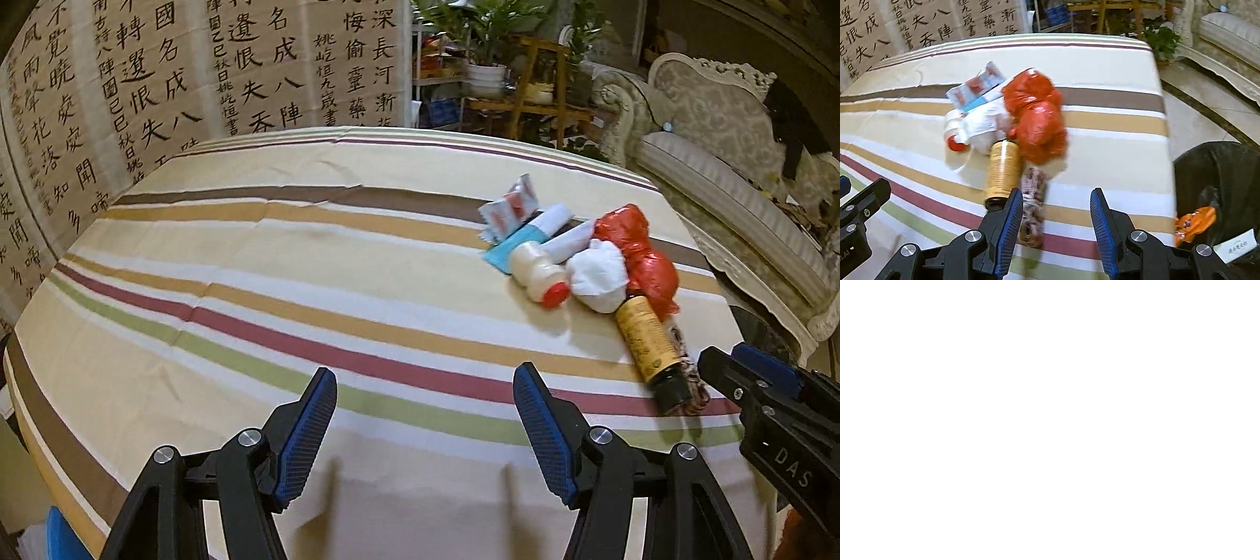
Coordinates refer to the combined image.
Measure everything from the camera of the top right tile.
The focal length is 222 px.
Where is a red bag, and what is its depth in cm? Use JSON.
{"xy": [1036, 113], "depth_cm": 17.2}
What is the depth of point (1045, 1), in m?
1.221
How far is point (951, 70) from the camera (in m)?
0.319
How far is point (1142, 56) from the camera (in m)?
0.285
